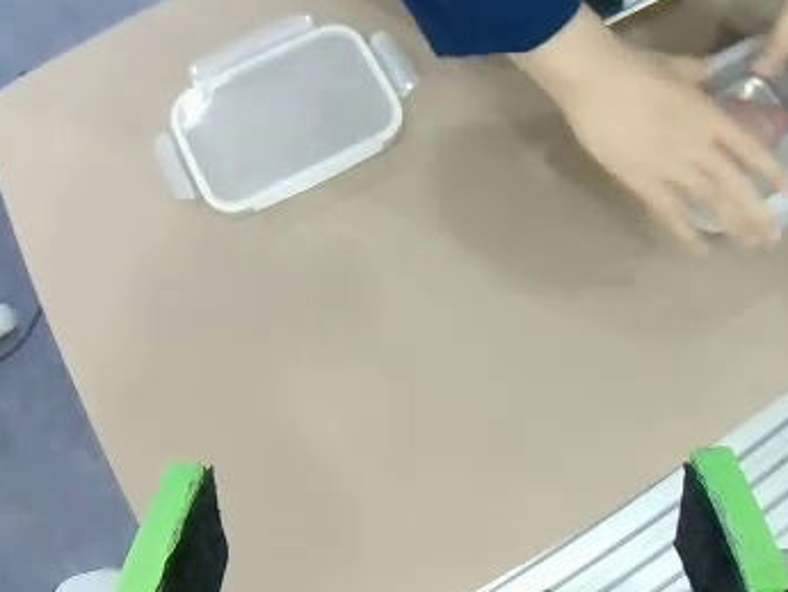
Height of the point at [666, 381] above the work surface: 0 millimetres
